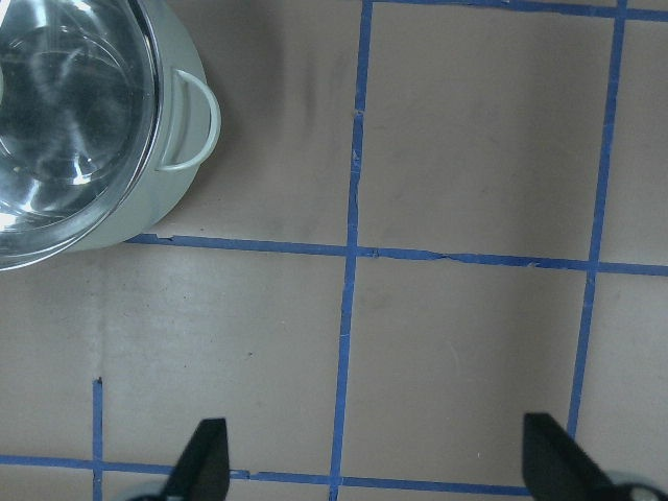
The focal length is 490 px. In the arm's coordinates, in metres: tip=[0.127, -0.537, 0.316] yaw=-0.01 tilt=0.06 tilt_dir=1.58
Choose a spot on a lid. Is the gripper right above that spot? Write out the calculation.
Lid: at (77, 75)
Where the gripper would land: (350, 294)
Offset right in the image ≈ -0.221 m
Offset up in the image ≈ 0.195 m
Image right, in the arm's axes = (cos(yaw), sin(yaw)) = (cos(-0.01), sin(-0.01)) = (1.000, -0.010)
Image up, in the arm's axes = (-sin(yaw), cos(yaw)) = (0.010, 1.000)
Move = offset right · image right + offset up · image up = -0.221 · (1.000, -0.010) + 0.195 · (0.010, 1.000) = (-0.219, 0.197) m
Goal = tip + move = (0.127, -0.537) + (-0.219, 0.197) = (-0.092, -0.340) m
Length of the move = √((-0.219)² + 0.197²) = 0.295 m
Lined up (within 0.02 m)? 0.295 ≥ 0.02, so no
